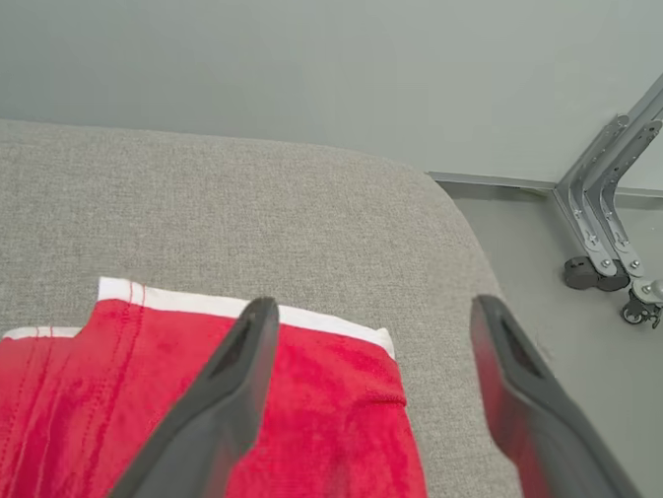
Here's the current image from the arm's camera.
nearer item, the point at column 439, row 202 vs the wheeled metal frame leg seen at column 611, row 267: point at column 439, row 202
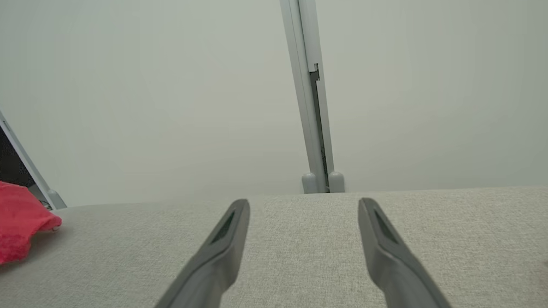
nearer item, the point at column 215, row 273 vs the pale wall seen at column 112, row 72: point at column 215, row 273
